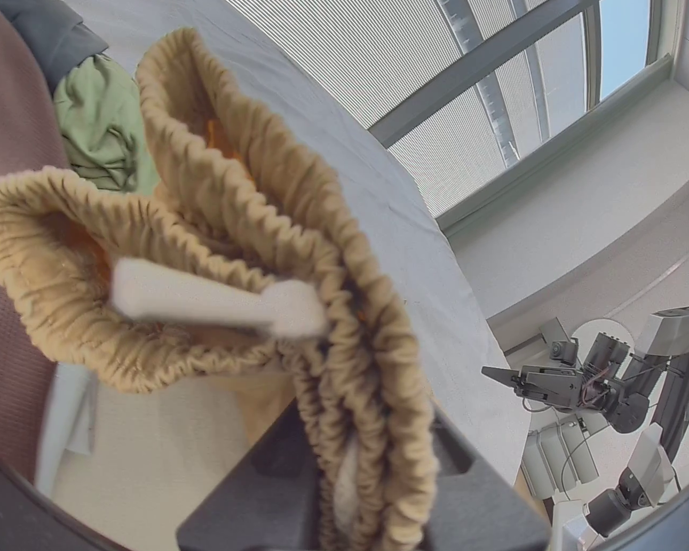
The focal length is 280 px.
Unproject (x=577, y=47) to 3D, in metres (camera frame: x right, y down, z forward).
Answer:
(1.511, -1.400, 1.022)

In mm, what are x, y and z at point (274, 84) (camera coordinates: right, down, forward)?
(-168, -435, 532)

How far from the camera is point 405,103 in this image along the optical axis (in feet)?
4.272

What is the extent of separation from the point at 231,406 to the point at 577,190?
238.5cm

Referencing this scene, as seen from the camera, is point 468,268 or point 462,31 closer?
point 462,31

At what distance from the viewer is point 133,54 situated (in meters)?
0.208

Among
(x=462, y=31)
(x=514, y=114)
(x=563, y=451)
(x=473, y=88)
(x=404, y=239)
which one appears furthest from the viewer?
(x=563, y=451)

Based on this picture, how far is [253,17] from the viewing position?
2.430 ft

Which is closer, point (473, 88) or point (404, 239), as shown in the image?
point (404, 239)

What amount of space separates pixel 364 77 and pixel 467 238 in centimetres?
146.1

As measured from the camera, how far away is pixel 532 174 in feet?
5.726

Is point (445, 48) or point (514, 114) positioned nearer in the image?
point (445, 48)

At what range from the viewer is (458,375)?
1.734 ft

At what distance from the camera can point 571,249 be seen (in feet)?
5.281

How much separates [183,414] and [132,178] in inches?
6.37

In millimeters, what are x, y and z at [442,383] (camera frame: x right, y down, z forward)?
(165, 190, 453)

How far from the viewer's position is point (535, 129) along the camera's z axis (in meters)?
1.550

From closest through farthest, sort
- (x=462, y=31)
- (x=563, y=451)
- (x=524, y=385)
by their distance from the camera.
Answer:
(x=524, y=385)
(x=462, y=31)
(x=563, y=451)

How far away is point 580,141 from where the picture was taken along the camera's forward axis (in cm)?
152.7

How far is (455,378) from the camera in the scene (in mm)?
508

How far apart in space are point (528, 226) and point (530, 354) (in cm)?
114.6

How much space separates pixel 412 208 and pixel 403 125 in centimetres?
60.0

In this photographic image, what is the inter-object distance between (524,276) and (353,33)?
189.1cm
